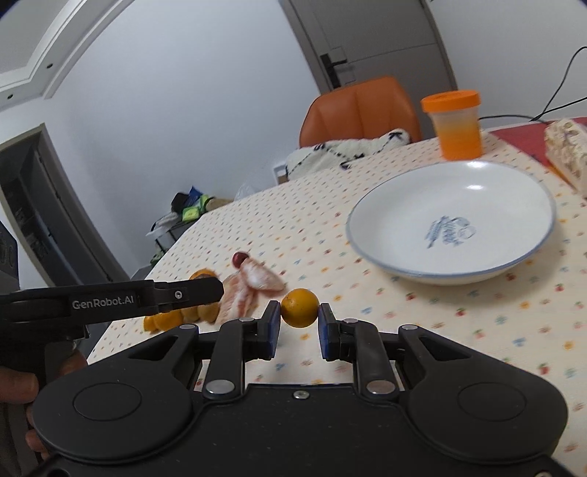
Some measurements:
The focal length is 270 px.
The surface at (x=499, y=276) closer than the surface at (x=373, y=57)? yes
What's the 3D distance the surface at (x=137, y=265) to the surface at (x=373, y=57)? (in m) Just about 2.836 m.
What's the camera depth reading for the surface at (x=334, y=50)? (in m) Roughly 1.360 m.
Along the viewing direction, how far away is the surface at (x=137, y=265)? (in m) Depth: 2.537 m.
